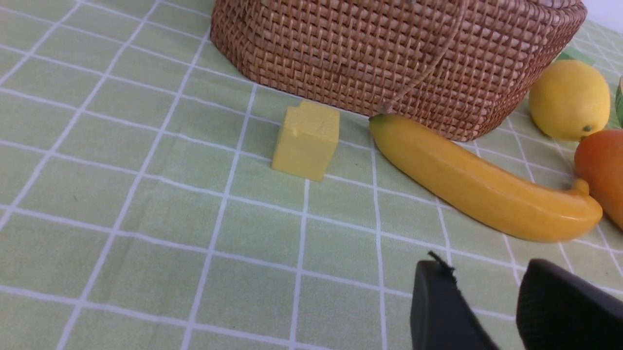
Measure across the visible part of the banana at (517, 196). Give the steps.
Physical size ≈ 15.6 cm
Edge pixels: (378, 148), (595, 224)
Apparent size = √((595 − 378)² + (224 − 148)²) = 230 px
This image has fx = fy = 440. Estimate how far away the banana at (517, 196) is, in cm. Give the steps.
Depth = focal length × physical size / apparent size = 440 × 15.6 / 230 = 29.8 cm
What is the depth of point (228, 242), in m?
0.231
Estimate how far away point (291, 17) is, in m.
0.299
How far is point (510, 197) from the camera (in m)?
0.284
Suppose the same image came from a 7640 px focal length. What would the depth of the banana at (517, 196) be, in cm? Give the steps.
Depth = focal length × physical size / apparent size = 7640 × 15.6 / 230 = 518.2 cm
